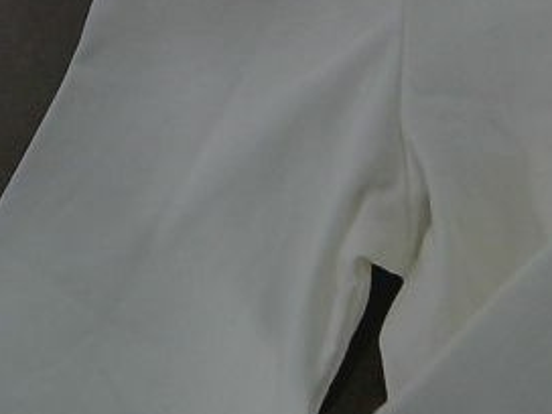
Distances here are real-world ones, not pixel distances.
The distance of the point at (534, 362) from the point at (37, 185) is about 0.193 meters.
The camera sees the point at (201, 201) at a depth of 0.326 meters.
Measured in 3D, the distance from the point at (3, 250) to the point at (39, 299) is 0.026 meters.
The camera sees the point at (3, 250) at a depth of 0.361 meters.
